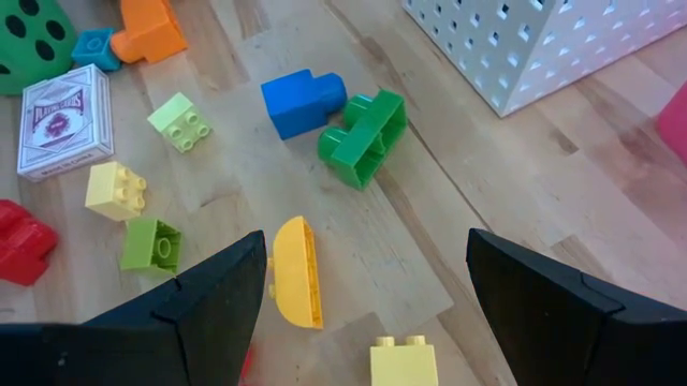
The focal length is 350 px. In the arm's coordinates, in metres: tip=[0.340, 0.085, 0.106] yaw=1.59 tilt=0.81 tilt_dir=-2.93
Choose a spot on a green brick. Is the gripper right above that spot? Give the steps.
Green brick: pixel (365, 137)
Where the gripper would land: (397, 302)
Offset right in the image: about -0.013 m
Offset up in the image: about 0.098 m
Image right, in the arm's axes = (cos(yaw), sin(yaw)) = (cos(1.59), sin(1.59)) = (-0.019, 1.000)
Image up, in the arm's axes = (-sin(yaw), cos(yaw)) = (-1.000, -0.019)
Move = offset right * image right + offset up * image up = -0.013 * (-0.019, 1.000) + 0.098 * (-1.000, -0.019) = (-0.098, -0.015) m
Target = tip + move = (0.340, 0.085) + (-0.098, -0.015) = (0.242, 0.070) m
Distance to move = sqrt((-0.098)^2 + (-0.015)^2) = 0.099 m
Lined up (within 0.02 m)? 0.099 >= 0.02, so no
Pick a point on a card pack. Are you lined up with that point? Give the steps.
Card pack: pixel (63, 120)
Where the gripper would land: (397, 302)
Offset right in the image: about -0.261 m
Offset up in the image: about 0.144 m
Image right, in the arm's axes = (cos(yaw), sin(yaw)) = (cos(1.59), sin(1.59)) = (-0.019, 1.000)
Image up, in the arm's axes = (-sin(yaw), cos(yaw)) = (-1.000, -0.019)
Move = offset right * image right + offset up * image up = -0.261 * (-0.019, 1.000) + 0.144 * (-1.000, -0.019) = (-0.139, -0.264) m
Target = tip + move = (0.340, 0.085) + (-0.139, -0.264) = (0.201, -0.179) m
Distance to move = sqrt((-0.139)^2 + (-0.264)^2) = 0.298 m
Lined up (within 0.02 m)? 0.298 >= 0.02, so no
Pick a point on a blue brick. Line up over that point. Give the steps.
Blue brick: pixel (302, 102)
Where the gripper would land: (397, 302)
Offset right in the image: about -0.056 m
Offset up in the image: about 0.132 m
Image right, in the arm's axes = (cos(yaw), sin(yaw)) = (cos(1.59), sin(1.59)) = (-0.019, 1.000)
Image up, in the arm's axes = (-sin(yaw), cos(yaw)) = (-1.000, -0.019)
Move = offset right * image right + offset up * image up = -0.056 * (-0.019, 1.000) + 0.132 * (-1.000, -0.019) = (-0.131, -0.059) m
Target = tip + move = (0.340, 0.085) + (-0.131, -0.059) = (0.209, 0.026) m
Distance to move = sqrt((-0.131)^2 + (-0.059)^2) = 0.144 m
Lined up before moving (within 0.02 m)? 0.144 >= 0.02, so no
